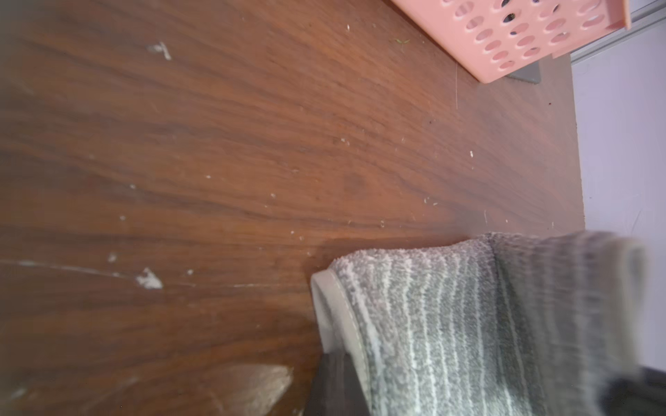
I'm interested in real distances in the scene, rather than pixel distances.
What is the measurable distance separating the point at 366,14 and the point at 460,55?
3.47 inches

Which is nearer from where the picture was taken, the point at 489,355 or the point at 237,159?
the point at 237,159

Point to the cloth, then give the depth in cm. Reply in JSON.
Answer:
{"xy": [450, 324], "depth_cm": 12.0}

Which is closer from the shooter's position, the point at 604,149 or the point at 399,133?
the point at 399,133

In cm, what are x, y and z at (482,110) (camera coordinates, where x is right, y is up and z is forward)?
(13.4, 9.2, 20.8)

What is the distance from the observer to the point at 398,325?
4.07 inches

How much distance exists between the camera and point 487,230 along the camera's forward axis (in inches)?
7.68

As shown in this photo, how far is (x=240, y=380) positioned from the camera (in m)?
0.08

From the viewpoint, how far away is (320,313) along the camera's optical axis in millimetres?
97

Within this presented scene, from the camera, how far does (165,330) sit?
7.0cm

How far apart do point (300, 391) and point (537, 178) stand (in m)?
0.35

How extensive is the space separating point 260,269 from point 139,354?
1.56 inches

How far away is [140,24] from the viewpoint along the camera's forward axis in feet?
0.24

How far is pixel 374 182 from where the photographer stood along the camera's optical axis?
0.12m

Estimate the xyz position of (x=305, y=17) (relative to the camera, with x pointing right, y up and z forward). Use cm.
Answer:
(-1.3, 8.6, 10.6)

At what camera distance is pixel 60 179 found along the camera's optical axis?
60mm

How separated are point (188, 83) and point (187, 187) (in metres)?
0.03

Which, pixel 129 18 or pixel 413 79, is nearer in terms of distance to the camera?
pixel 129 18
